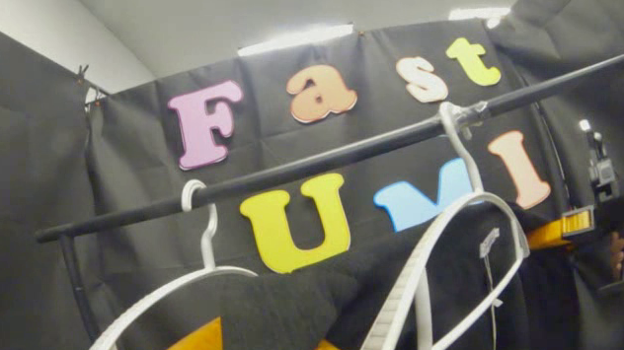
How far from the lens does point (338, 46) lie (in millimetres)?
1233

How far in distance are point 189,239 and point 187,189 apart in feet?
2.469

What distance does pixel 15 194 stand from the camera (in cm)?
56.7

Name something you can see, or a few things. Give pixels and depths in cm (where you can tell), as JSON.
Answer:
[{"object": "rail", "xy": [326, 165], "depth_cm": 26.1}, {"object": "dark garment", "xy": [277, 317]}, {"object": "white hanger", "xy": [455, 269]}]

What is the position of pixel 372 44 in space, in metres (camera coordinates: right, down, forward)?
(0.284, -0.619, 1.237)

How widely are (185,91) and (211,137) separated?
27.7 centimetres

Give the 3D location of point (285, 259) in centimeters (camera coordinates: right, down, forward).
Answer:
(-7.0, 28.9, 91.4)

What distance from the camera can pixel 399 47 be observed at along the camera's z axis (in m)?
1.229

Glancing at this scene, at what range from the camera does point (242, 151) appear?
1060 millimetres

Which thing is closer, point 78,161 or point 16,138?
point 16,138

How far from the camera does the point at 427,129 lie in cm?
26.1

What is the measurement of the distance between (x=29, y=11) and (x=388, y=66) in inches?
73.14

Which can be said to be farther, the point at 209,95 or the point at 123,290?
the point at 209,95

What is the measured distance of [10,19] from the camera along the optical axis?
0.783m

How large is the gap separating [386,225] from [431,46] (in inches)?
35.57

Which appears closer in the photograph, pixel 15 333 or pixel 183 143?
pixel 15 333

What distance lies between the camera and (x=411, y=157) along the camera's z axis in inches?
41.14

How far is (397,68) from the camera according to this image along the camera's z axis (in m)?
1.183
